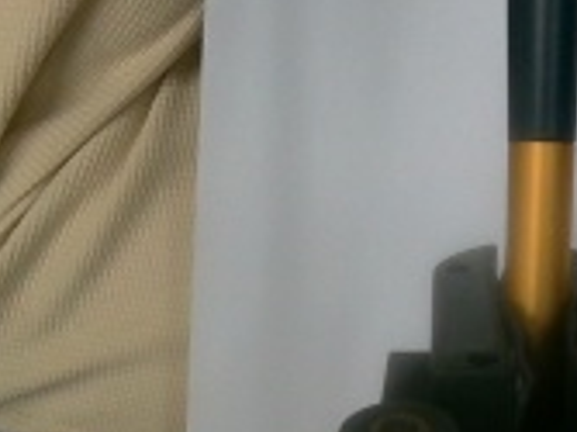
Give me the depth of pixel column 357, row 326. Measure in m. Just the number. 0.193
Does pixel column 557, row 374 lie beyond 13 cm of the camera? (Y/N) N
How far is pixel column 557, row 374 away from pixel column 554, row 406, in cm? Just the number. 0.4
